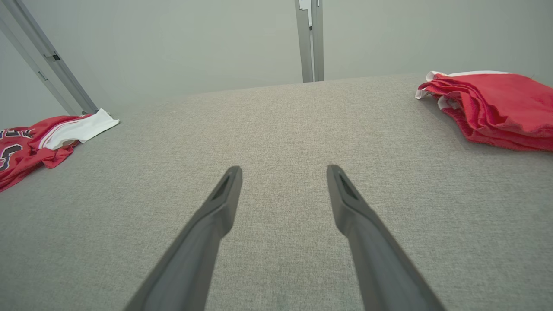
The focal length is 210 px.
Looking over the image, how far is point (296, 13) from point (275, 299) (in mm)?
719

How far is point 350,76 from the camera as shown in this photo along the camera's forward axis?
0.732 m

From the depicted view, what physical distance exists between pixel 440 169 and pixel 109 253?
0.360m

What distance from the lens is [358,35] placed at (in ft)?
2.123

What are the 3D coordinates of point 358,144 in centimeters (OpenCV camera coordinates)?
(10.3, -1.2, 26.3)

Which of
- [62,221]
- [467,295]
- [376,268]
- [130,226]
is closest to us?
[376,268]

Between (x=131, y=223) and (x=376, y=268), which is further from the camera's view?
(x=131, y=223)

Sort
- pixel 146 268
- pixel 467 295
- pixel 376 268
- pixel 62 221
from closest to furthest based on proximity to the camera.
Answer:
1. pixel 376 268
2. pixel 467 295
3. pixel 146 268
4. pixel 62 221

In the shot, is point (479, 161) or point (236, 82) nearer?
point (479, 161)

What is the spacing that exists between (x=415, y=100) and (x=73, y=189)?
1.745ft

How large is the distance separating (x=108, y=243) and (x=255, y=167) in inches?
7.20

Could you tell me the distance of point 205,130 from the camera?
0.352 m

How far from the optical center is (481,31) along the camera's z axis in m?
0.583

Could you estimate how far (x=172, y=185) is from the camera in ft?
0.880

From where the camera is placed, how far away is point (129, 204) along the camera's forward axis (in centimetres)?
26.0

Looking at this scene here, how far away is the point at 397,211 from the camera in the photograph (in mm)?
194

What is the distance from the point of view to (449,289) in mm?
149

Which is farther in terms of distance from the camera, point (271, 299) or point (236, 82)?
point (236, 82)

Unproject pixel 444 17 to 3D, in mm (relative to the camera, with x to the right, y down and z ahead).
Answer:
(481, -390, 580)

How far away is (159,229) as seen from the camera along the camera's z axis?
22.7 centimetres

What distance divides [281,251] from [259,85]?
0.703 metres

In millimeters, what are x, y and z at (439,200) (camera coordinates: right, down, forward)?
(153, 43, 195)

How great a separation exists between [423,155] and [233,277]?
235 mm
